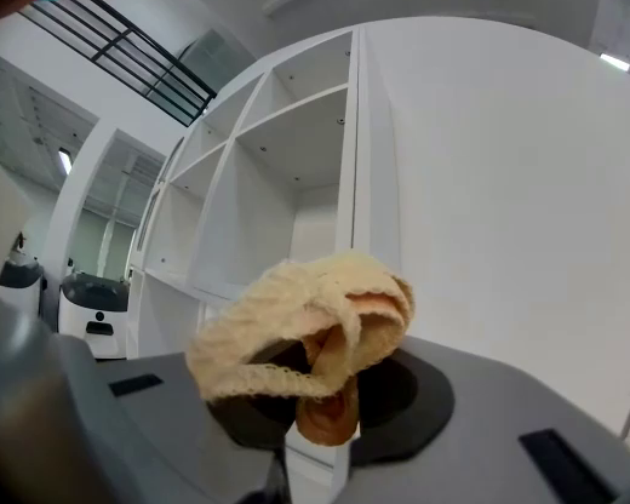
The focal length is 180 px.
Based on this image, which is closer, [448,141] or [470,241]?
[470,241]

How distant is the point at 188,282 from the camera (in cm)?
29.0

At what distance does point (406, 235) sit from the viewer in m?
0.337

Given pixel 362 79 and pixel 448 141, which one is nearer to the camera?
pixel 362 79

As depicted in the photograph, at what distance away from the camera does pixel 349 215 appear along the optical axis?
15.6 cm

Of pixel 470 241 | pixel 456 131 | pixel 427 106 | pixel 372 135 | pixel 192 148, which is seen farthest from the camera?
pixel 192 148

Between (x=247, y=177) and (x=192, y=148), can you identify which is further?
(x=192, y=148)

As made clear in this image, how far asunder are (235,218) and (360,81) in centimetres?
32.6

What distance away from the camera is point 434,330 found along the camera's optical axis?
0.910 ft

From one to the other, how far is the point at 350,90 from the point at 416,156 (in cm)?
25.0

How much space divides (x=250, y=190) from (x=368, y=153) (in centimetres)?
29.8

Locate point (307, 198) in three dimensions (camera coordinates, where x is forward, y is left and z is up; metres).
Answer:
(0.511, 0.024, 0.155)

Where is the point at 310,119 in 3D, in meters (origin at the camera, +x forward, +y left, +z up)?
(0.269, 0.012, 0.227)

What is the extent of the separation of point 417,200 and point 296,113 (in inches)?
11.42

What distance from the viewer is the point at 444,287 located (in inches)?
11.16

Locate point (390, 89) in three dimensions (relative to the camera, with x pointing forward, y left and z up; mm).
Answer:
(431, -236, 529)

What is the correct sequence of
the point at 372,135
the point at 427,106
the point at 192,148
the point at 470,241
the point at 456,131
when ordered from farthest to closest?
the point at 192,148 → the point at 427,106 → the point at 456,131 → the point at 470,241 → the point at 372,135

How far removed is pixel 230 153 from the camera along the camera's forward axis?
0.331 metres

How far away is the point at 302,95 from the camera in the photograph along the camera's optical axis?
1.535 feet

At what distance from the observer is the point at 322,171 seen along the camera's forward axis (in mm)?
419

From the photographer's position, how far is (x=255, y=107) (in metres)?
0.365

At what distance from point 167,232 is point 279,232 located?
1.448 feet

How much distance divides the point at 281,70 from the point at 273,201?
15.88 inches
